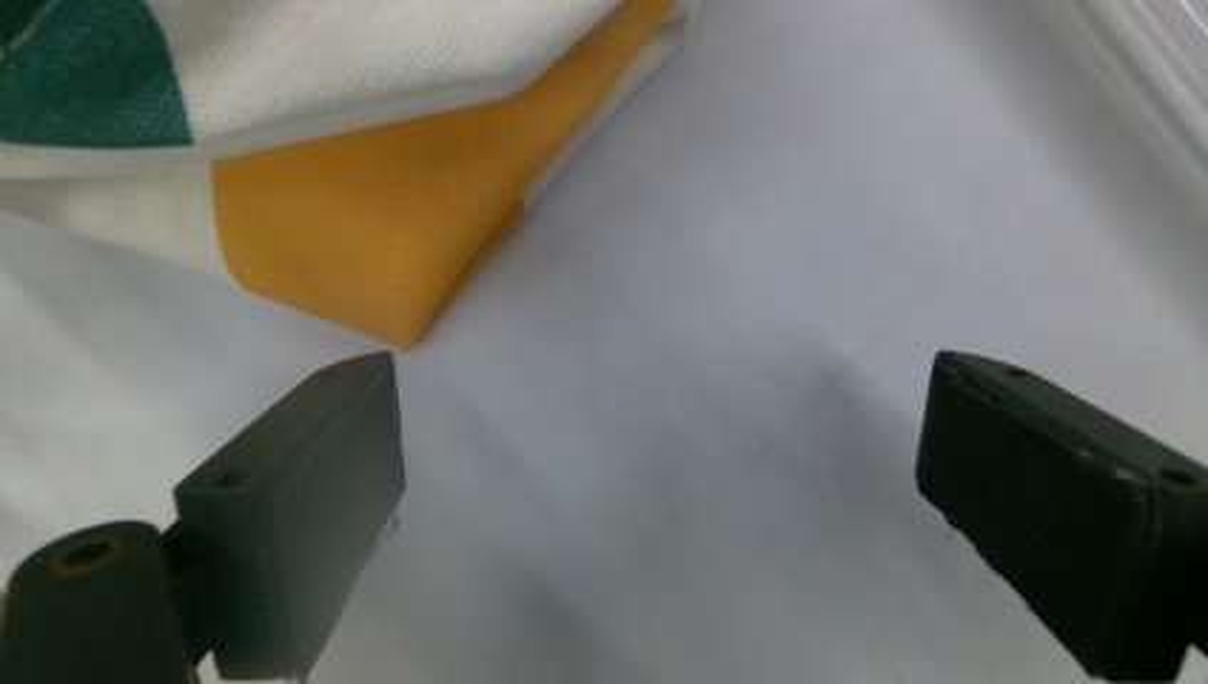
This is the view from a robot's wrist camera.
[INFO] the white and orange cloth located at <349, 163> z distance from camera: 10.6 centimetres
